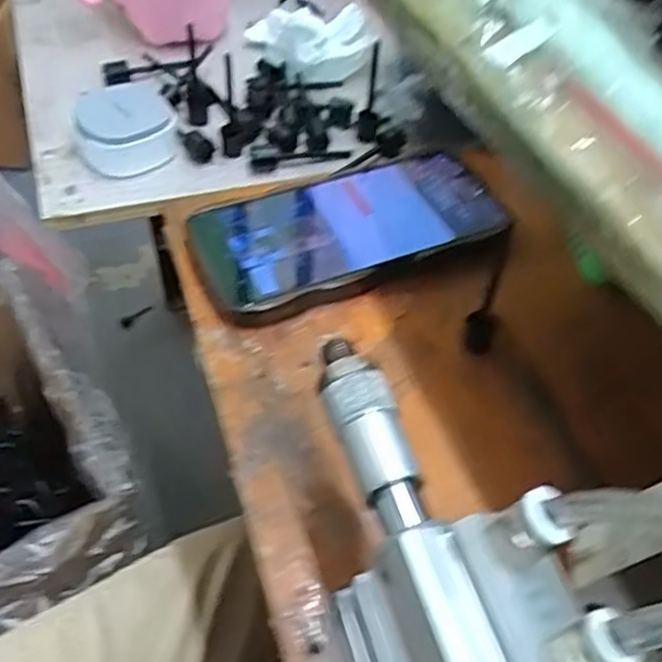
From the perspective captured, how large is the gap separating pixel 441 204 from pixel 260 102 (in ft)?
0.47

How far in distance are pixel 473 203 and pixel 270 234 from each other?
113mm

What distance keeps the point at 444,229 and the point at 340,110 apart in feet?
0.41

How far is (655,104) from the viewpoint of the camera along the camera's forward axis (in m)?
0.23

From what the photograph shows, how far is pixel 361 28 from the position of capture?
50.2cm

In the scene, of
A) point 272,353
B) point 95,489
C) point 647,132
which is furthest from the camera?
point 95,489

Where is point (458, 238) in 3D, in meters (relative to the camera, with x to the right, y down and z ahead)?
(0.067, -0.049, 0.385)

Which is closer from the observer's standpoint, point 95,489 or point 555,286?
point 555,286

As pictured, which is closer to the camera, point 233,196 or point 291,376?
point 291,376

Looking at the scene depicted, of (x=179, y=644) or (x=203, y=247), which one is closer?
(x=203, y=247)

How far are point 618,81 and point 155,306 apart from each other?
3.672 feet

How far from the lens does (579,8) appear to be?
265 mm

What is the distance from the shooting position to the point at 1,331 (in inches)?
29.96

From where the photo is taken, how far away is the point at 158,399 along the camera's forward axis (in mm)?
1175

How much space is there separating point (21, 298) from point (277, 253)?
41.8 centimetres

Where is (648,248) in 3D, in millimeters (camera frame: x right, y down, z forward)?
(89, -23, 204)

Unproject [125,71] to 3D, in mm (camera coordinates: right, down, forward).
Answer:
(-134, -169, 478)

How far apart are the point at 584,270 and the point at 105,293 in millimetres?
1055

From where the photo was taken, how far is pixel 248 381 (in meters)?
0.34

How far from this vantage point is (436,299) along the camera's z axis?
366 millimetres

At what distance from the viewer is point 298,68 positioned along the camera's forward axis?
468 mm

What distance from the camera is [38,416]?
85.4 centimetres

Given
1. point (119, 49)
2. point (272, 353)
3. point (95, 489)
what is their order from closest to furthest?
point (272, 353) → point (119, 49) → point (95, 489)
